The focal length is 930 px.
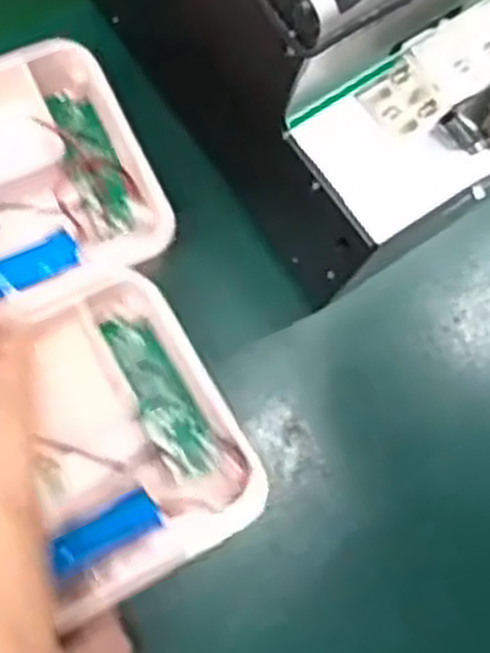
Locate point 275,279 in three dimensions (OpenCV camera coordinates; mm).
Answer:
(13, -21, 409)

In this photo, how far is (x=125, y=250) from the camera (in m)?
0.36

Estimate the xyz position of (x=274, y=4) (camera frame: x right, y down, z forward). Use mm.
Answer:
(9, -99, 280)

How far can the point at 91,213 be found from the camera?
371 mm

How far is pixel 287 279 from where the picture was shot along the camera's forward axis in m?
0.41

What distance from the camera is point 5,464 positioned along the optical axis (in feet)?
0.93

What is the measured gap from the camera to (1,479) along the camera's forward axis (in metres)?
0.28

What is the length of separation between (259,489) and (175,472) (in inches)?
1.48

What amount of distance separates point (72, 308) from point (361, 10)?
144 millimetres

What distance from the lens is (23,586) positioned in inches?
10.48

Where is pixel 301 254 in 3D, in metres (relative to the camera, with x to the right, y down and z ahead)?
(0.022, -0.029, 0.379)

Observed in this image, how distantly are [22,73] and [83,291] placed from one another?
9.5 centimetres

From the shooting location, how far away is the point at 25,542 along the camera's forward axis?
0.894 ft

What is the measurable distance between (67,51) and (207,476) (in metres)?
0.17

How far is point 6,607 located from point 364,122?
198mm

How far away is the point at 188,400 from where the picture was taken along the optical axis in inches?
14.32

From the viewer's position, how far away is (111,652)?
1.006 feet
